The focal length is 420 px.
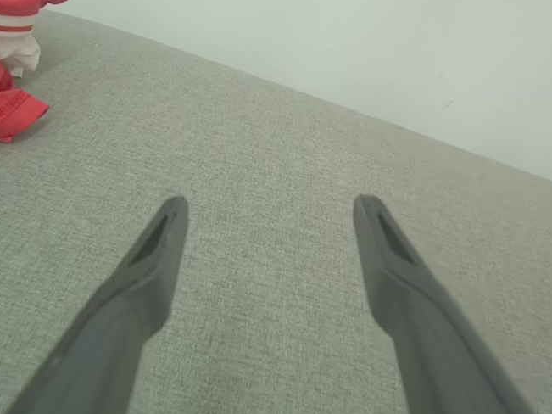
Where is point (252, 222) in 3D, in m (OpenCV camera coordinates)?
(-0.014, 0.010, 0.252)

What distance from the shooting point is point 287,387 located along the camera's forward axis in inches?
7.47

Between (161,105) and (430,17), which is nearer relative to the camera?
(161,105)

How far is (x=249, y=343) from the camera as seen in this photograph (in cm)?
19.8

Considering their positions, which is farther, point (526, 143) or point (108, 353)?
point (526, 143)

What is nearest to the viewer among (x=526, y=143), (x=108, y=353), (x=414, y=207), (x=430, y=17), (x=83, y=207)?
(x=108, y=353)

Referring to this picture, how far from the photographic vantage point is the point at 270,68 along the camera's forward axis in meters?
0.62

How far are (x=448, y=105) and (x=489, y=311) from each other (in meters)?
0.45

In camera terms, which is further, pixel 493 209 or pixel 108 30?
pixel 108 30

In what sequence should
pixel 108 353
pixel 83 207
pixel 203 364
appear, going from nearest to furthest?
pixel 108 353
pixel 203 364
pixel 83 207

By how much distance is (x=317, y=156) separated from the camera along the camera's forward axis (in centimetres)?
33.3

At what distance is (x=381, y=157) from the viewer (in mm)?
373

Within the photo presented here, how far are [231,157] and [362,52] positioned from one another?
0.39 metres

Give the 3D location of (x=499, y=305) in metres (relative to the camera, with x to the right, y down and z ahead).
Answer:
(0.145, 0.064, 0.268)

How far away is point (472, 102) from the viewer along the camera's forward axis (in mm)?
626

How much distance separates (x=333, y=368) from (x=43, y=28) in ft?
1.29

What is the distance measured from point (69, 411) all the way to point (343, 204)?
0.812 ft

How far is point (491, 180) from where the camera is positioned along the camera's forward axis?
1.376ft

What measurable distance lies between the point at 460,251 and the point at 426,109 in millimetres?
401

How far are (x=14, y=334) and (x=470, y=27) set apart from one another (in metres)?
0.63

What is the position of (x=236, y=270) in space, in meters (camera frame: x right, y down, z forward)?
(-0.022, 0.035, 0.224)

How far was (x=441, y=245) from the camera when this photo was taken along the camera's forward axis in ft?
0.96

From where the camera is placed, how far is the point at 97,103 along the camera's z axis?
0.30 m
